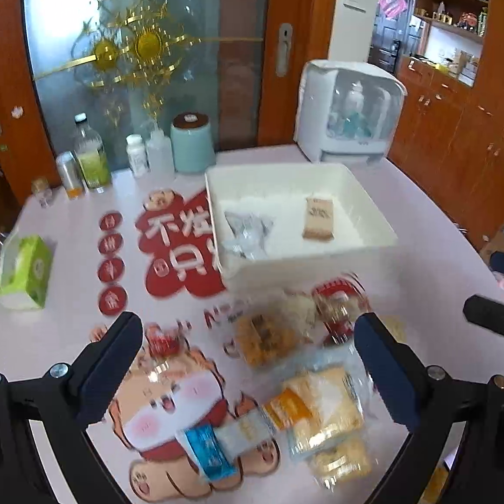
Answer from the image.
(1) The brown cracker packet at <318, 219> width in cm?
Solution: 6.4 cm
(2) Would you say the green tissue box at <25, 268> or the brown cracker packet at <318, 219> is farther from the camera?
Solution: the brown cracker packet
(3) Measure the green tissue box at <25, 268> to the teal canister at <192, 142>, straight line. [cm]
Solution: 44.6 cm
